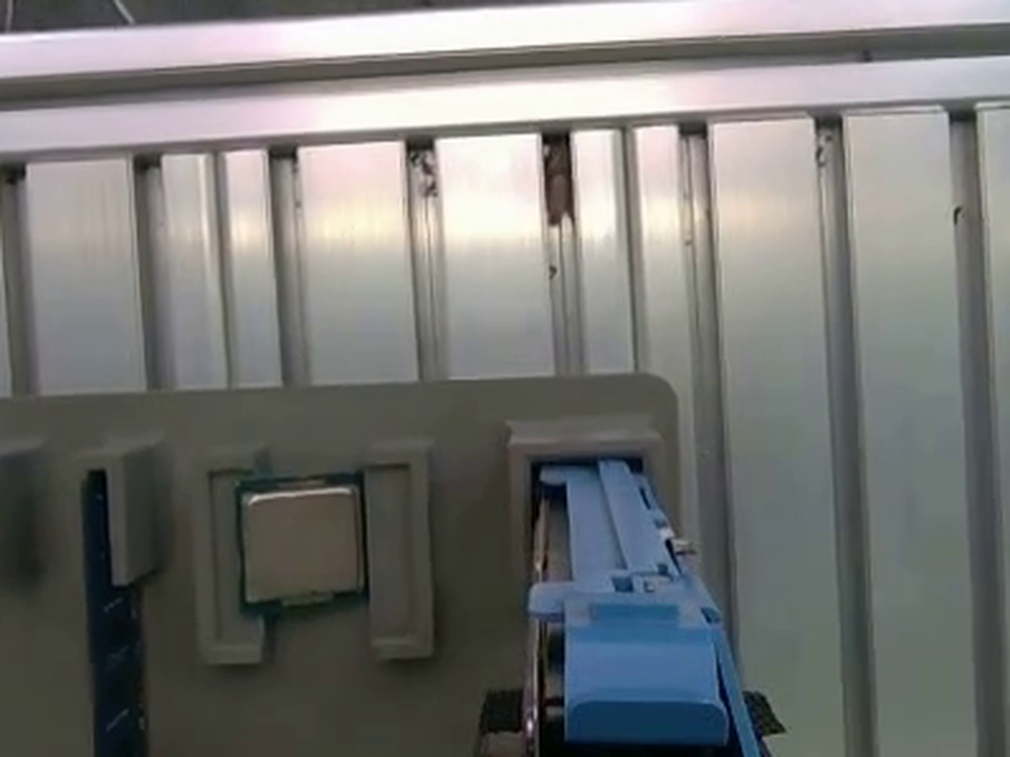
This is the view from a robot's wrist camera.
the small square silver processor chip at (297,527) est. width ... 0.032 m
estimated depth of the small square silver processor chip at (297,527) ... 0.277 m
